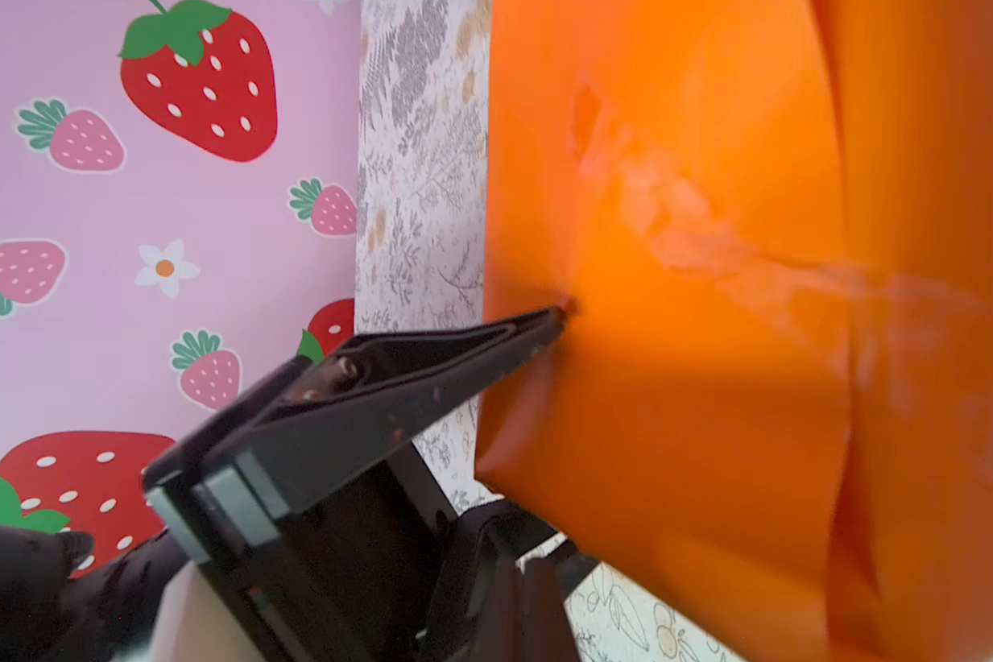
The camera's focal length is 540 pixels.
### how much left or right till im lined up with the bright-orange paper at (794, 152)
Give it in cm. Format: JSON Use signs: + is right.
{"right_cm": 4.2}

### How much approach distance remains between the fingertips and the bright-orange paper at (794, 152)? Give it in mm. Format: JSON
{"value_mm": 19}

